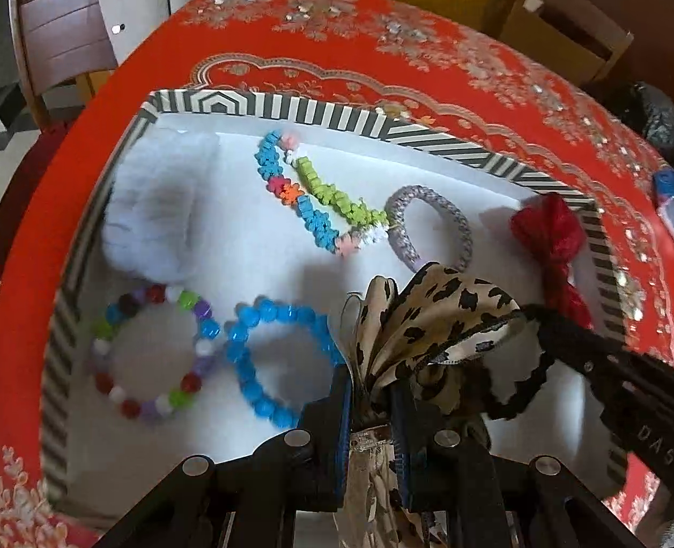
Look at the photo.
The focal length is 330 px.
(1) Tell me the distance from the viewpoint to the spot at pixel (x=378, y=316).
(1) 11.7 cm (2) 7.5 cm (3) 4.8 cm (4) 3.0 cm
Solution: (1) 11.7 cm
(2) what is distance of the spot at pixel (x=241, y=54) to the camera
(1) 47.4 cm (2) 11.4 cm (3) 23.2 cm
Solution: (3) 23.2 cm
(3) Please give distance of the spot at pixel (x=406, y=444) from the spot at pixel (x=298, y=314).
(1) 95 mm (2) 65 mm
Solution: (1) 95 mm
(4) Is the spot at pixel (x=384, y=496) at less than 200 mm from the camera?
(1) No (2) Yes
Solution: (2) Yes
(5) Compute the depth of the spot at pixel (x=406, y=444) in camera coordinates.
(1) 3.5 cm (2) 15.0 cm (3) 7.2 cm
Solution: (3) 7.2 cm
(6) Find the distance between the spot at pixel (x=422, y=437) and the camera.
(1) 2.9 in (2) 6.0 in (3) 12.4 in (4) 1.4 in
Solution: (1) 2.9 in
